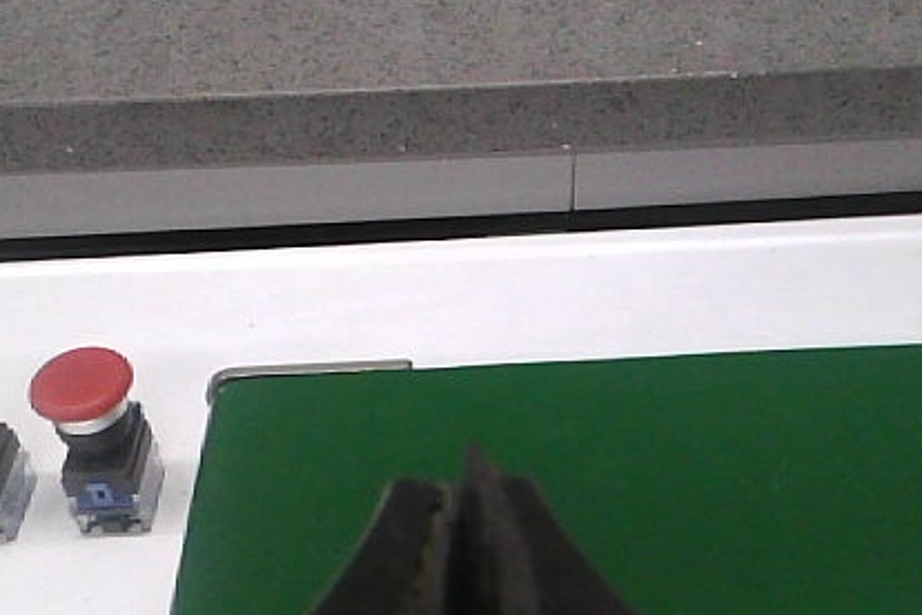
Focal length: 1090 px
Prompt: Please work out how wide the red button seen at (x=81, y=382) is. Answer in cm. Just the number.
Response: 3.7

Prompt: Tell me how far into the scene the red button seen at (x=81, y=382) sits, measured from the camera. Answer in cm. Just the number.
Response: 41.8

